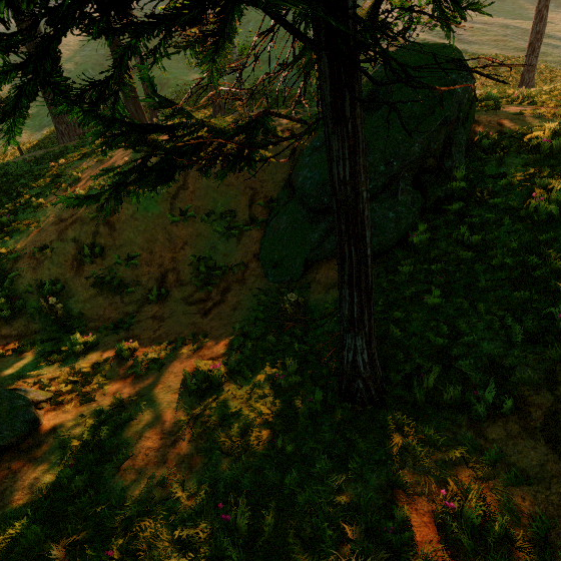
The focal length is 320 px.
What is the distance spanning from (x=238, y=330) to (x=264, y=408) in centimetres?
252

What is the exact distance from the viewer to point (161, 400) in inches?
212

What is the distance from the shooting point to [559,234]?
18.4ft

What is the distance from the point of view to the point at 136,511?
3651mm

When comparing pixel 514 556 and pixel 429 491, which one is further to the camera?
pixel 429 491

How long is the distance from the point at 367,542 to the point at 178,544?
6.38 feet

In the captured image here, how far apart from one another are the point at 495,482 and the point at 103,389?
608 centimetres

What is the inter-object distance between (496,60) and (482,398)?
3.96m

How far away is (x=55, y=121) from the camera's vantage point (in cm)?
2115

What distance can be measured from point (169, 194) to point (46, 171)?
9.15 meters

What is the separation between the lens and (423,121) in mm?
6952

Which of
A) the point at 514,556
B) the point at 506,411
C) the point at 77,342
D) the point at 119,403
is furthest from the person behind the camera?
the point at 77,342

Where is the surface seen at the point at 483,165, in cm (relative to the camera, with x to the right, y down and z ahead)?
(452, -255, 727)

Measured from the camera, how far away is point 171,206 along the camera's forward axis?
973 cm

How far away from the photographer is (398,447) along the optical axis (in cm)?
402

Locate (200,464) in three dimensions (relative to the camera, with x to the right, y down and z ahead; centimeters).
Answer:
(-106, 244, 418)

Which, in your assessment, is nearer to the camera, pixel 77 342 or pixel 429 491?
pixel 429 491

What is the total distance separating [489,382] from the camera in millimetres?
4469

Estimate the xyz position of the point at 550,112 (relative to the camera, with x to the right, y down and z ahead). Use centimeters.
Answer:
(697, -433, 846)

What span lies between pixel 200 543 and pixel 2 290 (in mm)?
9209

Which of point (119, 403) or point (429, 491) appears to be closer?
point (429, 491)

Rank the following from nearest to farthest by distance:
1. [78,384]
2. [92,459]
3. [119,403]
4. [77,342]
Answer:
[92,459], [119,403], [78,384], [77,342]

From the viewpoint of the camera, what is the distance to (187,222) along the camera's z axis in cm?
966
